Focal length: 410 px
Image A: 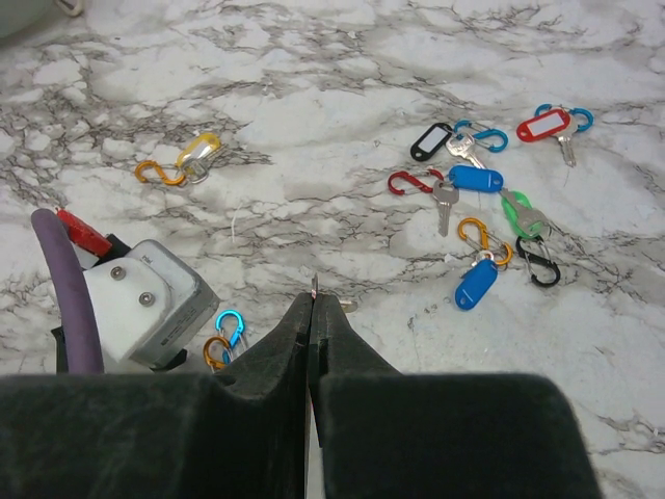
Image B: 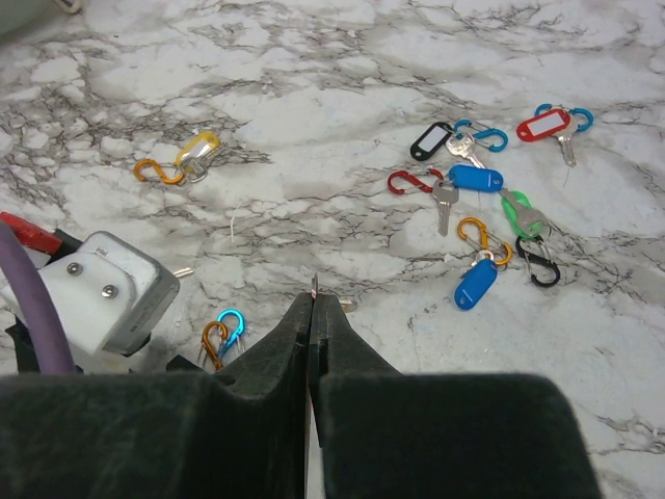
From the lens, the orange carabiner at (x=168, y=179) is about 39.4 cm away.
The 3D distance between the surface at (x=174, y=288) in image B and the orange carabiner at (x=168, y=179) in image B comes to 23.3 cm.
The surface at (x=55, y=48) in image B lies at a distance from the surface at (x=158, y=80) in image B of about 14.9 cm.
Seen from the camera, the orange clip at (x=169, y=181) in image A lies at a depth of 39.7 cm.
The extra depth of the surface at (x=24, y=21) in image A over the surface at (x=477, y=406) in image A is 43.7 cm.
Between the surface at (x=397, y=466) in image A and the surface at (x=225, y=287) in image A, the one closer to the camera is the surface at (x=397, y=466) in image A.
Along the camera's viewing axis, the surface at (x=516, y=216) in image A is 35.3 cm out.
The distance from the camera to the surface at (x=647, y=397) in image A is 29.7 cm.
